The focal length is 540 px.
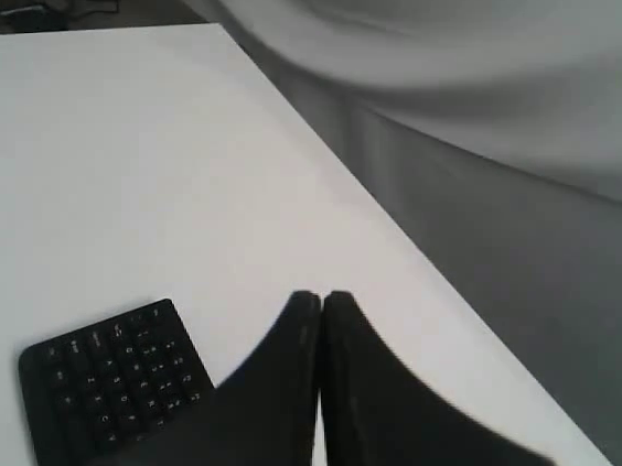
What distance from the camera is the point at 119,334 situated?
520 mm

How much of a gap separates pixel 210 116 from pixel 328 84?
0.18 metres

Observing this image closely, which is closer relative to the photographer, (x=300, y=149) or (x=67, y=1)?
(x=300, y=149)

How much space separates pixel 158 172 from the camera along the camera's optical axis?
2.285 ft

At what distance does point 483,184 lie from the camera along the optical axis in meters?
0.66

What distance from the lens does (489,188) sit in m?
0.66

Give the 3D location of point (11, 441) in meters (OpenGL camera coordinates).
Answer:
(-0.243, -0.169, -0.455)

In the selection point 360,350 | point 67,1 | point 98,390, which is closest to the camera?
point 360,350

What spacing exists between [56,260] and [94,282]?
0.155ft

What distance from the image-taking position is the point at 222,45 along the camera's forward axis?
0.94 m

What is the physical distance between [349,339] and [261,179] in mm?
655

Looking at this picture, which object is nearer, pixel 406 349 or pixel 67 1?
pixel 406 349

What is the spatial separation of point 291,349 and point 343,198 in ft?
2.19

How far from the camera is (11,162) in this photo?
2.124 feet

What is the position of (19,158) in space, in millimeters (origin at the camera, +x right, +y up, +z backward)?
(-349, 90, -656)

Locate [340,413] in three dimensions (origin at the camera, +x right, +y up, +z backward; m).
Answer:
(0.004, -0.024, -0.074)

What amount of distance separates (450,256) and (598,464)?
0.932ft

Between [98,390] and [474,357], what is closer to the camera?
[98,390]

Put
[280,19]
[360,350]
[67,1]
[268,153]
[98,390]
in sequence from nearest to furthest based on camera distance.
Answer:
1. [360,350]
2. [98,390]
3. [268,153]
4. [280,19]
5. [67,1]

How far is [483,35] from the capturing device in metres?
0.59

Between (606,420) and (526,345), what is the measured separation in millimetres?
114

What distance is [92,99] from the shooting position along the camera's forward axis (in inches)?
29.86

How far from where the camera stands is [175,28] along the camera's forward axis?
0.94 m
